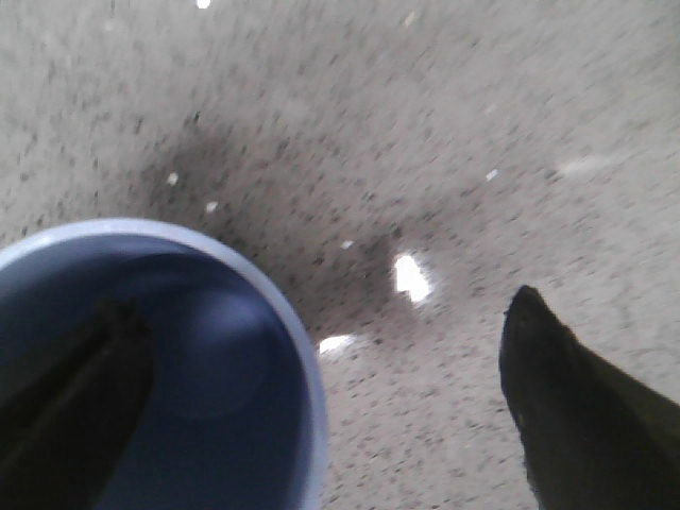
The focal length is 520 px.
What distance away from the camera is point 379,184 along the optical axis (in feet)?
0.683

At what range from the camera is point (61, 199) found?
198 mm

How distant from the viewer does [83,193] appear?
0.198 meters

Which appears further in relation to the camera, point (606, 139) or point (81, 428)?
point (606, 139)

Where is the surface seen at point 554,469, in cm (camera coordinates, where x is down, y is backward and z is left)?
(3.9, -8.6, -3.5)

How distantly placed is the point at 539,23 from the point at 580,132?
4.7cm

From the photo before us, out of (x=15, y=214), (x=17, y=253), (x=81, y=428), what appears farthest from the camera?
(x=15, y=214)

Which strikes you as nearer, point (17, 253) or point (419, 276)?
point (17, 253)

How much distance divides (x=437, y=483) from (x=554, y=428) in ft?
0.467

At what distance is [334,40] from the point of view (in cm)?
20.7

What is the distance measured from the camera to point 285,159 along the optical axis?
205 millimetres

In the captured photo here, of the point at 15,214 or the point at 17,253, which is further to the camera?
the point at 15,214

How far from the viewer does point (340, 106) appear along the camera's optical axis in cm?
20.7

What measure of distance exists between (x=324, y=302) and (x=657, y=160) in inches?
5.87

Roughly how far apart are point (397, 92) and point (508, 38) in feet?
0.166

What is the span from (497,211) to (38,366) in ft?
0.579

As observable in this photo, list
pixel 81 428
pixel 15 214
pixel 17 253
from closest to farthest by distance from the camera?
pixel 81 428 → pixel 17 253 → pixel 15 214

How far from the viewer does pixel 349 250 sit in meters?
0.207

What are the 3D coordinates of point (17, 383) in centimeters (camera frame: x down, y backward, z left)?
(2.0, -6.8, 4.2)

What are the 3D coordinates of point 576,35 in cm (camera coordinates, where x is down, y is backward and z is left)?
(-8.0, -21.5, -9.7)

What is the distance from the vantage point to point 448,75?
21.1 centimetres

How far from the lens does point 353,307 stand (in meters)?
0.207

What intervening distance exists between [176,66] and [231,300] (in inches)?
3.63
